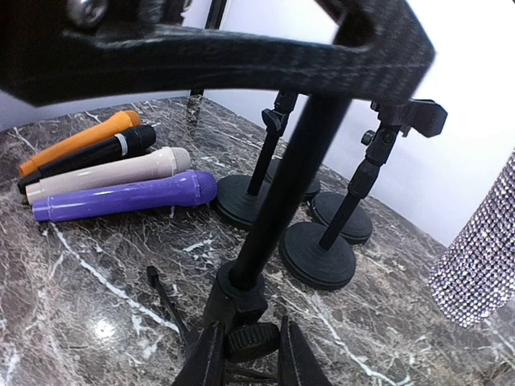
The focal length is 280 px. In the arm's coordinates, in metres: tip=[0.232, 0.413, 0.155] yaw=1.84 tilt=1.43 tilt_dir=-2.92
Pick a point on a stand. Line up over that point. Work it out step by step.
Stand: pixel (317, 256)
Where the gripper would land: (251, 333)
Gap right in the picture ≈ 0.123 m
Gap up in the picture ≈ 0.177 m
Picture right, in the arm's axes = (cos(yaw), sin(yaw)) = (cos(1.84), sin(1.84)) = (-0.266, 0.964)
Picture up, in the arm's axes = (-sin(yaw), cos(yaw)) = (-0.964, -0.266)
Move = gap right × picture right + gap up × picture up = 0.123 × (-0.266, 0.964) + 0.177 × (-0.964, -0.266) = (-0.203, 0.071) m
New position = tip + move = (0.232, 0.413) + (-0.203, 0.071) = (0.029, 0.484) m
Distance to move = √((-0.203)² + 0.071²) = 0.215 m
Lined up before moving (within 0.02 m)? 0.215 ≥ 0.02, so no
